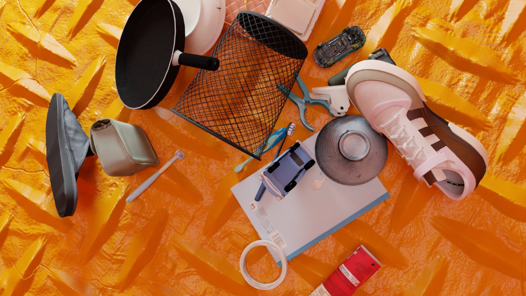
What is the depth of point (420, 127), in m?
0.58
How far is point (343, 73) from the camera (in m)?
0.72
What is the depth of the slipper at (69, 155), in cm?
78.0
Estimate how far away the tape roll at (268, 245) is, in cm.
71.9
